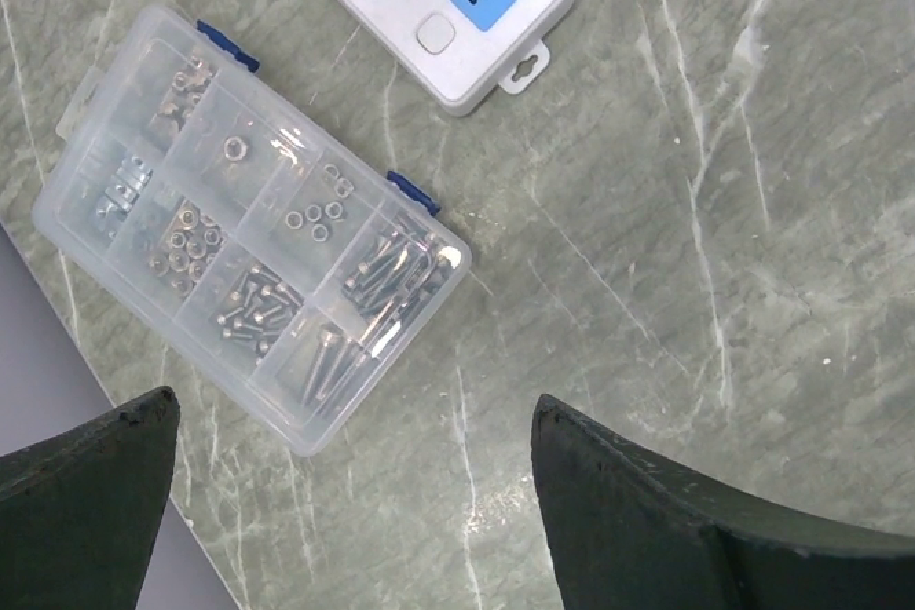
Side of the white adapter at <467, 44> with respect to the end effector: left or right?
Right
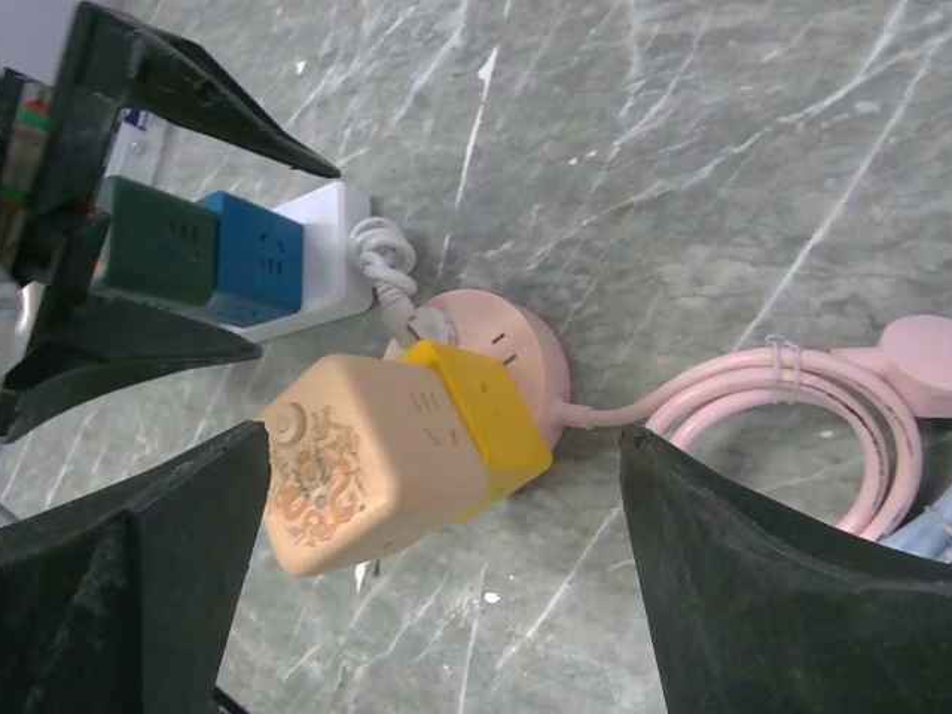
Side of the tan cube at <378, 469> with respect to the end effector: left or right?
Left
